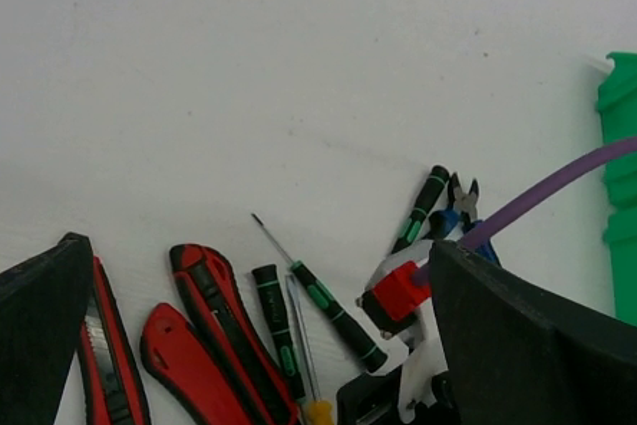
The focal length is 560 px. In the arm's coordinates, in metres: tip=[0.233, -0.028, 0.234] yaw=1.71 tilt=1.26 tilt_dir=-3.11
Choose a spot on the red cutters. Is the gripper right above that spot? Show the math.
Red cutters: pixel (220, 391)
Spot straight below the gripper: (156, 336)
Gap right in the picture ~ 0.043 m
Gap up in the picture ~ -0.032 m
Picture right, in the arm's axes = (cos(yaw), sin(yaw)) = (cos(1.71), sin(1.71)) = (-0.139, 0.990)
Picture up, in the arm's axes = (-sin(yaw), cos(yaw)) = (-0.990, -0.139)
Move = gap right * picture right + gap up * picture up = 0.043 * (-0.139, 0.990) + (-0.032) * (-0.990, -0.139) = (0.026, 0.047) m
New position = tip + move = (0.233, -0.028) + (0.026, 0.047) = (0.259, 0.019) m
Distance to move = sqrt(0.026**2 + 0.047**2) = 0.054 m
Lined up (within 0.02 m)? 0.054 >= 0.02, so no
